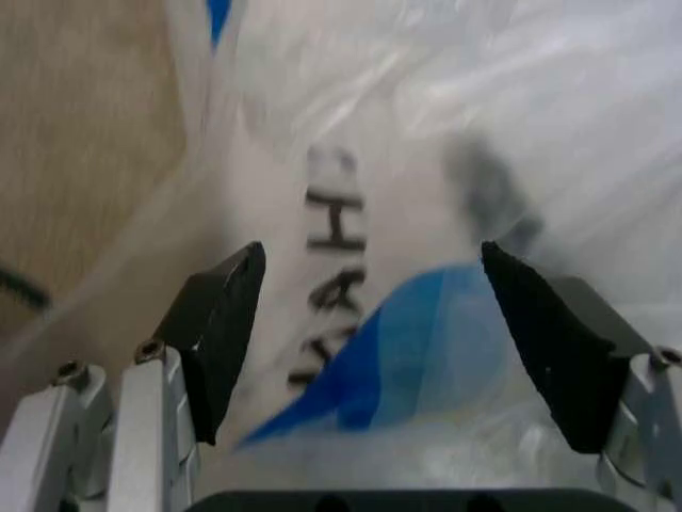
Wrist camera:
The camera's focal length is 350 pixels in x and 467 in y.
- distance camera to pixel column 528, row 108: 20cm
- farther one between pixel column 454, row 281 and pixel column 524, row 230: Pixel column 454, row 281
- range to pixel column 492, row 402: 20cm
- real distance pixel column 492, row 402 to pixel column 573, row 72: 15cm
- pixel column 528, row 108 to pixel column 524, row 230 dist: 6cm
- depth of pixel column 525, row 418: 19cm
- depth to pixel column 508, row 402: 20cm
